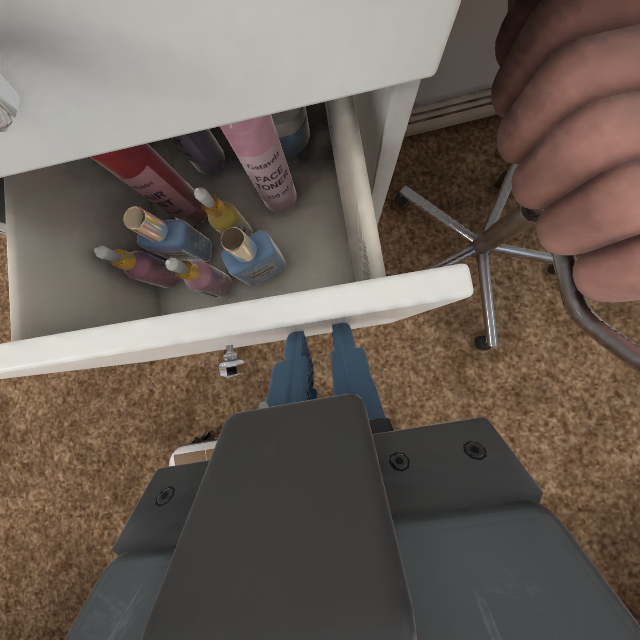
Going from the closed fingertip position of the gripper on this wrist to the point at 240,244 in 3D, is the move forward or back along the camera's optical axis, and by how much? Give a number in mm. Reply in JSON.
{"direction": "forward", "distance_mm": 62}

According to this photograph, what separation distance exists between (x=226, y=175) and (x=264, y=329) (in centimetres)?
29.8

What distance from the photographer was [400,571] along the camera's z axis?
0.029 m

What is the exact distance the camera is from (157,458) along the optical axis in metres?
0.816

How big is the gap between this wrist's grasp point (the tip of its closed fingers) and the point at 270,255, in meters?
0.136

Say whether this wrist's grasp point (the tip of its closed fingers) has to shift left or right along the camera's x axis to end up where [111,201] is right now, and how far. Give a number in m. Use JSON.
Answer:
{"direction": "left", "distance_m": 0.228}

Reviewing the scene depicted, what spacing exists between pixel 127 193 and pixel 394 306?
0.350 meters

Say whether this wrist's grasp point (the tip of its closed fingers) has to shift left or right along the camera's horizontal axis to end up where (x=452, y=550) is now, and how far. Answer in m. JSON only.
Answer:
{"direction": "right", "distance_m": 0.022}

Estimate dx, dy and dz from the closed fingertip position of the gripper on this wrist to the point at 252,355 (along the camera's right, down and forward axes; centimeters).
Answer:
(-22.0, 9.9, 65.5)

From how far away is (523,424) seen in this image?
723mm

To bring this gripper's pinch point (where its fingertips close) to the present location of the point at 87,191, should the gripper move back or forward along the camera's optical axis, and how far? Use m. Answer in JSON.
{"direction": "forward", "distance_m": 0.089}

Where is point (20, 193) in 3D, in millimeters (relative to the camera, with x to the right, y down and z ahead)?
(-228, -96, 191)

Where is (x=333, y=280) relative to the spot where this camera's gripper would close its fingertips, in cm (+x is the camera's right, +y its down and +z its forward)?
(1.5, -6.4, 14.6)

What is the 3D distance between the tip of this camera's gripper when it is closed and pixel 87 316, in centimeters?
22.3

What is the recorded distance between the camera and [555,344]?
0.730 m

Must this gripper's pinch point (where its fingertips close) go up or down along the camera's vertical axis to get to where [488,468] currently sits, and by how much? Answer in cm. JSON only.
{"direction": "down", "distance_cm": 1.6}

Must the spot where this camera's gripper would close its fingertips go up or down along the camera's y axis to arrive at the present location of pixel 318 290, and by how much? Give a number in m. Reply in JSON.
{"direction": "up", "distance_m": 0.030}

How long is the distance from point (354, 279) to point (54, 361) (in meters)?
0.257

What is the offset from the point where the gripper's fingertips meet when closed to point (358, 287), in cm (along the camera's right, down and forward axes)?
(1.6, -3.1, -4.1)

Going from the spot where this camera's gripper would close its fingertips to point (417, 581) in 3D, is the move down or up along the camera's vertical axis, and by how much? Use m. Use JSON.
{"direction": "down", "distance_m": 0.027}
